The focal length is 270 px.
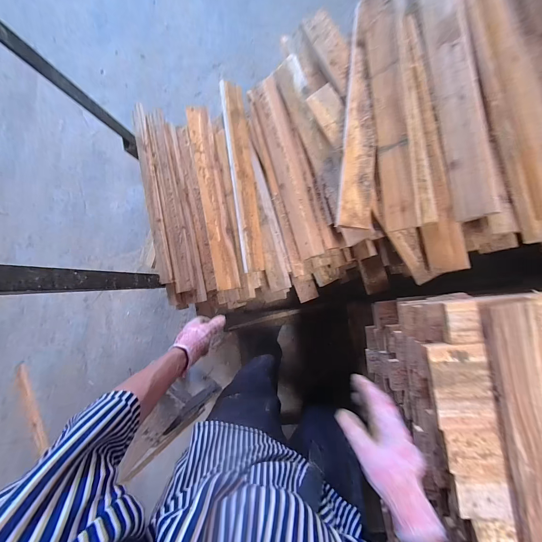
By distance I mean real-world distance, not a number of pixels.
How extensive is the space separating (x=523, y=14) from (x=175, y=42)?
4.764ft

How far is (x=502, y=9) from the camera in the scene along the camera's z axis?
47.9cm

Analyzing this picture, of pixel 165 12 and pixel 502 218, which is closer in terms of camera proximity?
pixel 502 218

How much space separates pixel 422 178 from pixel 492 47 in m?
0.243

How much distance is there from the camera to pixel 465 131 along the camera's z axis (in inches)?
19.30

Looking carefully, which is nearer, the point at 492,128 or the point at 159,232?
the point at 492,128

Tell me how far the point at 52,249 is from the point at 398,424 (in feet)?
5.399

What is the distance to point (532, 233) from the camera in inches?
18.10

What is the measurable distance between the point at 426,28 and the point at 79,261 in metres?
1.566

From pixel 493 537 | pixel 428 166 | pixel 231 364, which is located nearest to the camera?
pixel 493 537

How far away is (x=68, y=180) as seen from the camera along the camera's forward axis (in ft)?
4.604

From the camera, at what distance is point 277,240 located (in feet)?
2.423

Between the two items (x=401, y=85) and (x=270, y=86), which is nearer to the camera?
(x=401, y=85)

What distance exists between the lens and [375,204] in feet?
1.934

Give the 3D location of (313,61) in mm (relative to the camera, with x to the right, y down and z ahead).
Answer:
(104, -508, 660)

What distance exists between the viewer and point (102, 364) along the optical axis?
129.6 centimetres

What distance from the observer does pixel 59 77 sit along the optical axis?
1.777 feet

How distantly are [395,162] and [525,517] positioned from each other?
22.95 inches

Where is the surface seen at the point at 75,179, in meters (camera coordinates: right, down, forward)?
(-1.006, -0.471, 1.403)

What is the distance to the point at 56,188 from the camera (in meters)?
1.399

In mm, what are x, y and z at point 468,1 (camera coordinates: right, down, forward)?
(363, -494, 500)

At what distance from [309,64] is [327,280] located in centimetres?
54.9

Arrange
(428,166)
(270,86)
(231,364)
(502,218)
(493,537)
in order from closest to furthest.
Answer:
(493,537), (502,218), (428,166), (270,86), (231,364)
